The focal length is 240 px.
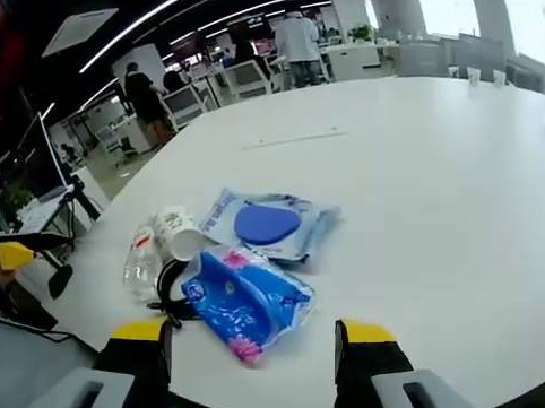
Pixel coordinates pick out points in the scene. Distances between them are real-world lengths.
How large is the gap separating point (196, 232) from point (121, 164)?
15.643 feet

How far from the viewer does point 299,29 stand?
210.4 centimetres

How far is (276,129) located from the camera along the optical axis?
0.681 m

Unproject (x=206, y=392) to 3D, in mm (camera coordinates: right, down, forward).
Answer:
(-65, 199, 186)

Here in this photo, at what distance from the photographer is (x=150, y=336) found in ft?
0.245

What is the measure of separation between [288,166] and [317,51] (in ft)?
8.308

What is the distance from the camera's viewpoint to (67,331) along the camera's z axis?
10.92 inches

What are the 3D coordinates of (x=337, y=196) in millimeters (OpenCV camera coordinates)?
(106, -13, 379)

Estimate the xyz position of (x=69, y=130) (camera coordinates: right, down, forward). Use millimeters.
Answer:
(-4517, -1781, 3742)

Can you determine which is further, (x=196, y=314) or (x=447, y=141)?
(x=447, y=141)

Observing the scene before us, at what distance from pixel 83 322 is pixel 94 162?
5213 mm

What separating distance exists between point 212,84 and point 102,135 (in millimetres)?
2547

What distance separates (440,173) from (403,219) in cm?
14.6

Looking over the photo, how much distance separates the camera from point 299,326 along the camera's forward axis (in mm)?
211

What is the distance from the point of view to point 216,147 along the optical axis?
71.0 cm

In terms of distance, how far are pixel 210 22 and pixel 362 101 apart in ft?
17.878

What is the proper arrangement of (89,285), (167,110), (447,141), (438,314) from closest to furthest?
(438,314) < (89,285) < (447,141) < (167,110)

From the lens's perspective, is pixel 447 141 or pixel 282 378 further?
pixel 447 141

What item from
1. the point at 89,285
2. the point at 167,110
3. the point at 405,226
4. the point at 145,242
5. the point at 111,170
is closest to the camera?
the point at 405,226

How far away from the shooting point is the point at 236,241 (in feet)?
1.153

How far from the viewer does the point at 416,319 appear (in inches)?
7.59

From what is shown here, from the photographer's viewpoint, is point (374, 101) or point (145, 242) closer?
point (145, 242)

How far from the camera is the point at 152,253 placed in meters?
0.329
